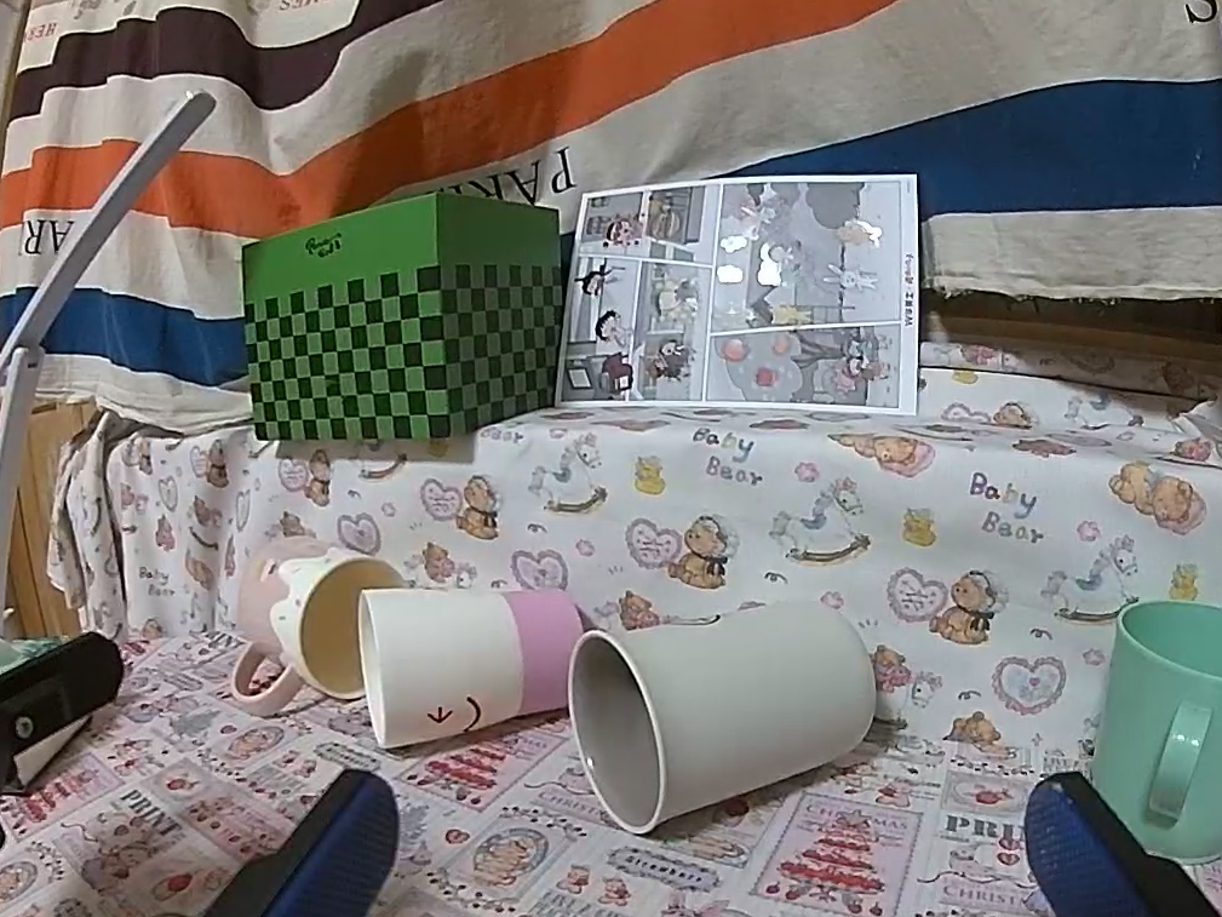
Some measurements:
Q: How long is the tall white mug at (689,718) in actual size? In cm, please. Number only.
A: 13.2
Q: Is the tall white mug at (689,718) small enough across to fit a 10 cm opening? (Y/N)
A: Y
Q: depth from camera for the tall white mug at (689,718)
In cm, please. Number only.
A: 26.5
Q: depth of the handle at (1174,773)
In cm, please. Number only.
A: 20.8
